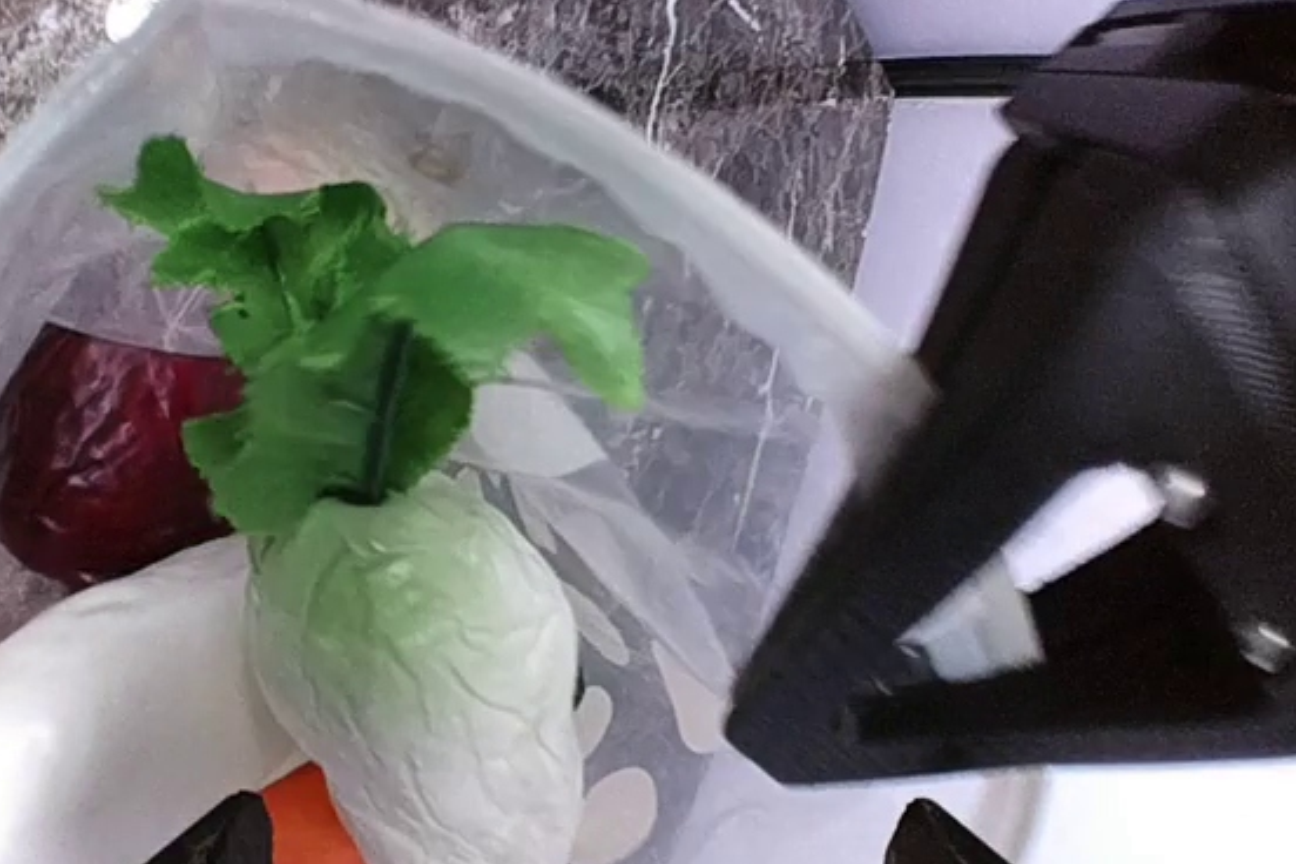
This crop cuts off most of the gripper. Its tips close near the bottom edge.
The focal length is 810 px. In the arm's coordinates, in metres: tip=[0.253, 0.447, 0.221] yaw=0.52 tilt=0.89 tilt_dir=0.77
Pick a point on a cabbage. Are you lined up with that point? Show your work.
Cabbage: at (426, 689)
Going straight down, the gripper lands at: (423, 758)
Offset right in the picture ~ 0.001 m
Offset up in the picture ~ 0.012 m
Picture right, in the arm's axes = (cos(yaw), sin(yaw)) = (cos(0.52), sin(0.52)) = (0.868, 0.497)
Picture up, in the arm's axes = (-sin(yaw), cos(yaw)) = (-0.497, 0.868)
Move = offset right * picture right + offset up * picture up = 0.001 * (0.868, 0.497) + 0.012 * (-0.497, 0.868) = (-0.005, 0.011) m
Target = tip + move = (0.253, 0.447) + (-0.005, 0.011) = (0.248, 0.458) m
Distance to move = sqrt((-0.005)**2 + 0.011**2) = 0.012 m
Lined up (within 0.02 m)? 0.012 < 0.02, so yes
